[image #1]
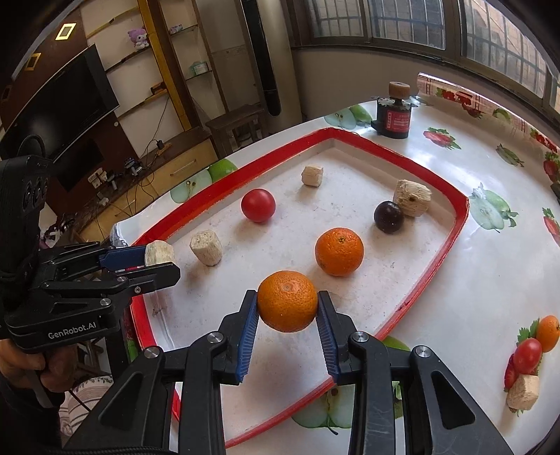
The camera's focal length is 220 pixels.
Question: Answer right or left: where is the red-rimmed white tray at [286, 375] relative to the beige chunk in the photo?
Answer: left

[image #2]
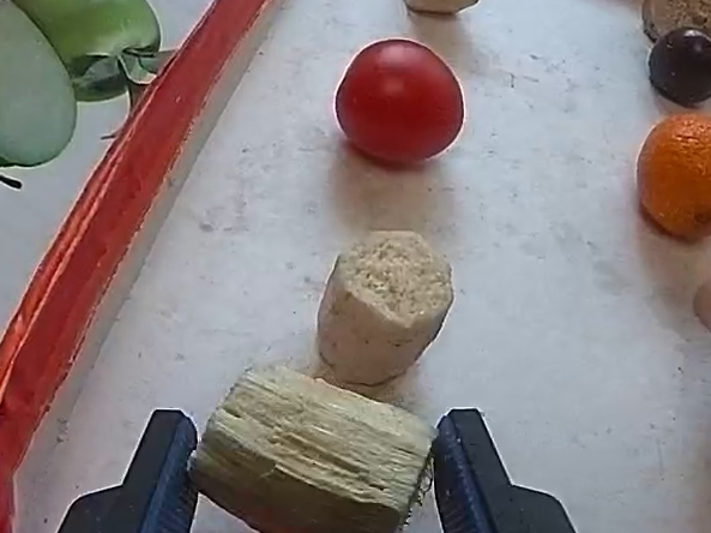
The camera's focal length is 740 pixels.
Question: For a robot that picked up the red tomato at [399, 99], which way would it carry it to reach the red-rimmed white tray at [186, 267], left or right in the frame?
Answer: left

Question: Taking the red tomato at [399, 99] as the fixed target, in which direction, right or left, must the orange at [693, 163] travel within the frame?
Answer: left

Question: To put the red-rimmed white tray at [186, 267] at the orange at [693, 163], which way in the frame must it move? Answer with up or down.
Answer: up

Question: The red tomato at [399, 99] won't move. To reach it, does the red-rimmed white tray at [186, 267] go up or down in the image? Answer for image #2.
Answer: up

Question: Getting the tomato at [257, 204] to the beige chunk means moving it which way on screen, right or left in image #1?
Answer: right

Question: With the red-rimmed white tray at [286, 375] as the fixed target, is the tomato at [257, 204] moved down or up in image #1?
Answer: down

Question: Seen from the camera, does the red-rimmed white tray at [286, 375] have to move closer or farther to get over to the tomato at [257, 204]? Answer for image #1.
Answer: farther

